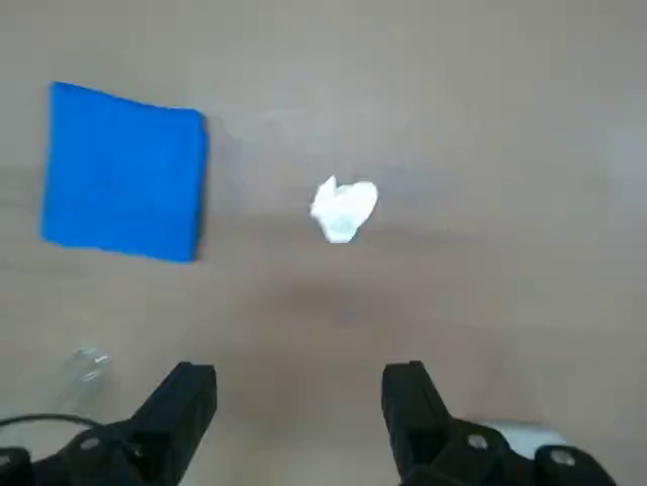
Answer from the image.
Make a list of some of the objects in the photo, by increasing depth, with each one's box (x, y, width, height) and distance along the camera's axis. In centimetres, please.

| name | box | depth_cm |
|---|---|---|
| blue cloth | [41, 82, 167, 179] | 47.1 |
| white object | [310, 176, 68, 67] | 50.1 |
| clear plastic bottle | [0, 347, 109, 112] | 54.0 |
| white object | [483, 422, 85, 37] | 54.4 |

